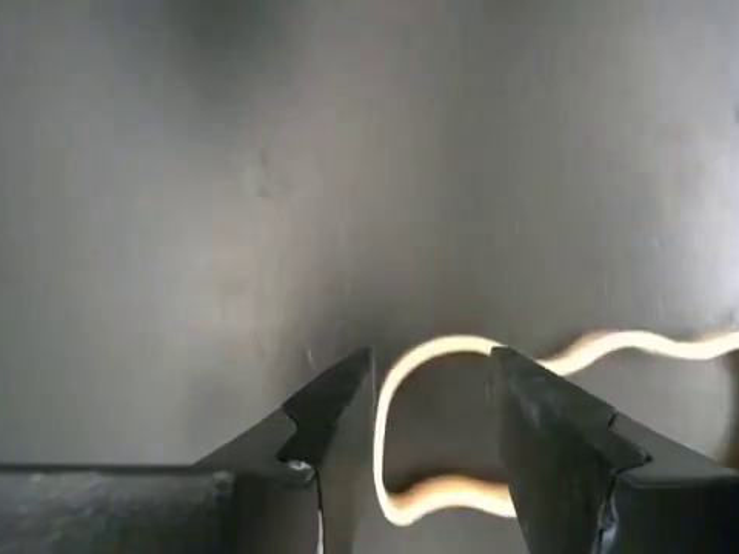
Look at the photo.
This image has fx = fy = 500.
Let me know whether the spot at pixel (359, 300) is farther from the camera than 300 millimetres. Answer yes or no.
no
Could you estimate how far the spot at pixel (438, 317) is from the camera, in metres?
~0.165 metres
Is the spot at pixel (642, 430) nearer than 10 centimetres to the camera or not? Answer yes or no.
yes
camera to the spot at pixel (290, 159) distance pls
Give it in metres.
~0.169 metres
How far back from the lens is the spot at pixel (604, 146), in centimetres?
~17.5 centimetres
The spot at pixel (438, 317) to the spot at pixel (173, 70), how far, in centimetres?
~12.2 centimetres
